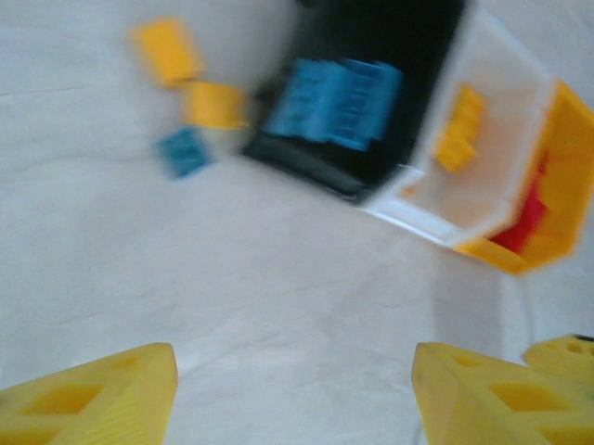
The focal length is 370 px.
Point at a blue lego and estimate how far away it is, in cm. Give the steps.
Pixel: (183, 152)
Endpoints: (164, 162), (203, 141)
Span in pixels = √((203 - 164)² + (162 - 141)²) = 44 px
True span ≈ 3.2 cm
Distance from the camera = focal length × true span / span in pixels = 370 × 3.2 / 44 = 26.9 cm
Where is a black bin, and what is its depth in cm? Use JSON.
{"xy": [393, 37], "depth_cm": 31.3}
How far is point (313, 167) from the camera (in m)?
0.29
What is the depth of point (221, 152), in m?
0.30
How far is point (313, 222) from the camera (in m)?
0.34
